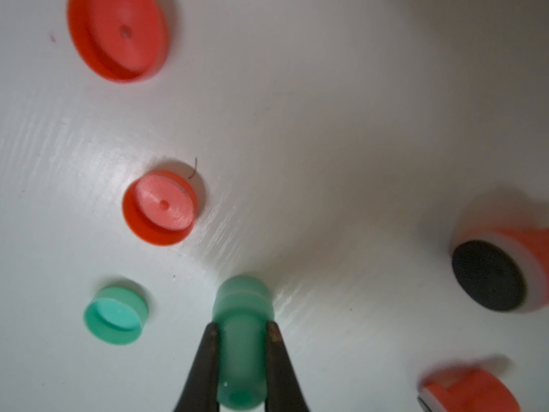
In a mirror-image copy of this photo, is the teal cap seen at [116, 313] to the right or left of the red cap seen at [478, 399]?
right

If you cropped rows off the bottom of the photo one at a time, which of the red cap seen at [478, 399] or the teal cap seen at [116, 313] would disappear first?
the red cap

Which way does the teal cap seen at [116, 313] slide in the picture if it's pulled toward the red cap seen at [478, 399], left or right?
right

